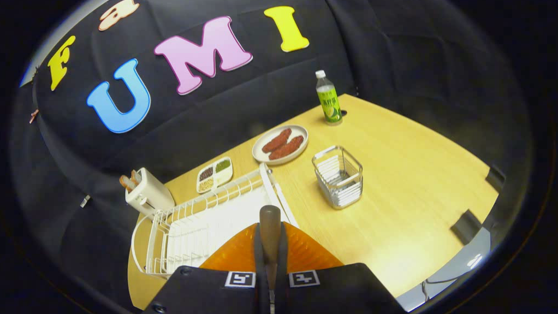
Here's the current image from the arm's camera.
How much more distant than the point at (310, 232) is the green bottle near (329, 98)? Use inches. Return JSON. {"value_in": 6.5}
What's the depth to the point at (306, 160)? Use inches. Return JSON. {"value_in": 19.1}
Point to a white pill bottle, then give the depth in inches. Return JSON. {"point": null, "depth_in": null}
